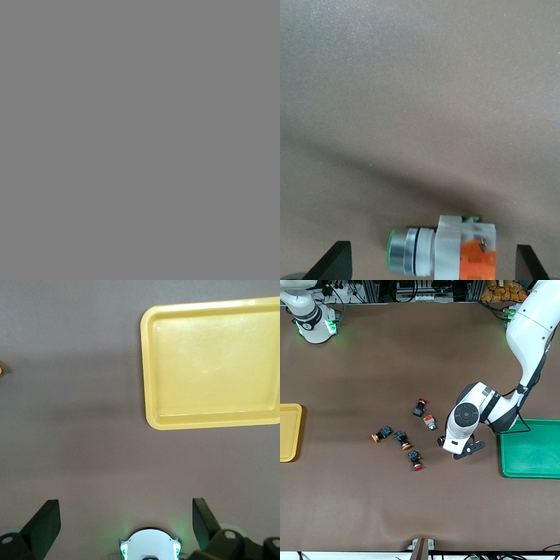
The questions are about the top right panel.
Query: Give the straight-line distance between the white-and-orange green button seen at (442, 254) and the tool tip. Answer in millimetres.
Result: about 14 mm
